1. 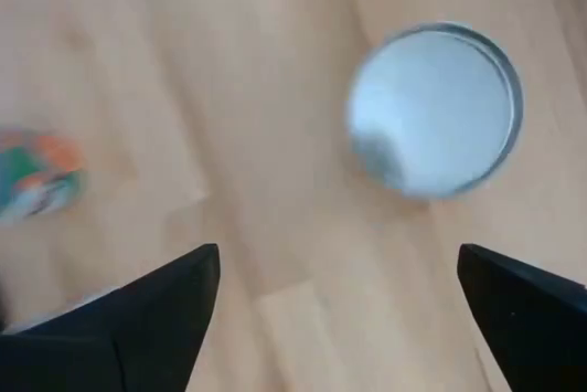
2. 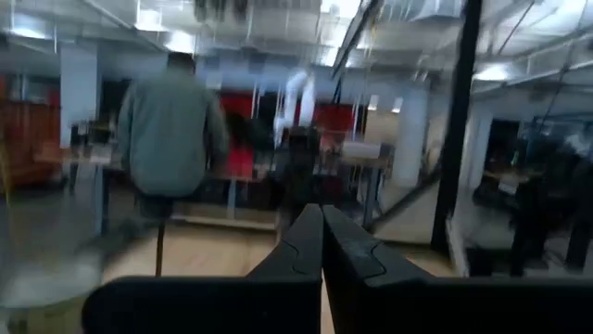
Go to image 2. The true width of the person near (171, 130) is 71.8 centimeters.
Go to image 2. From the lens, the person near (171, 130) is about 184.1 centimeters away.
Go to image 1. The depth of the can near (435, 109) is 14.2 centimeters.
